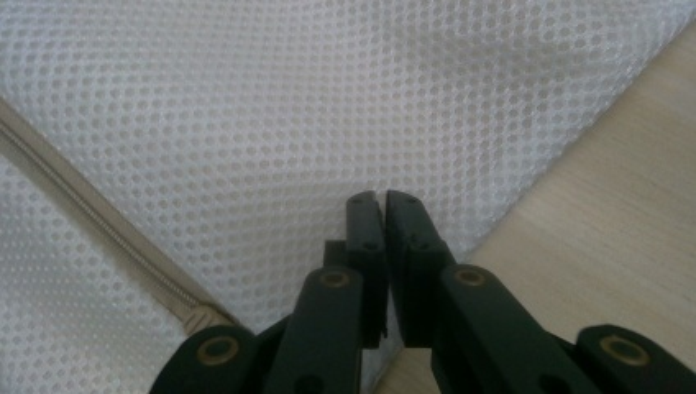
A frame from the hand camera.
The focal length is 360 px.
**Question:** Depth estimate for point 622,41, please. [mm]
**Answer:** 99 millimeters.

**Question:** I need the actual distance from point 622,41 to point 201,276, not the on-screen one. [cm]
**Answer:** 13.8 centimeters.

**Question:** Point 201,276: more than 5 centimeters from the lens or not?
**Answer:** Yes.

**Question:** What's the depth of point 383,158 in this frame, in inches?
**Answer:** 4.4 inches.

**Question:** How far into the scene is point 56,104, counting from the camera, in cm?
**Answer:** 11.4 centimeters.

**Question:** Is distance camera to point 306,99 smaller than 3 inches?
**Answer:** No.

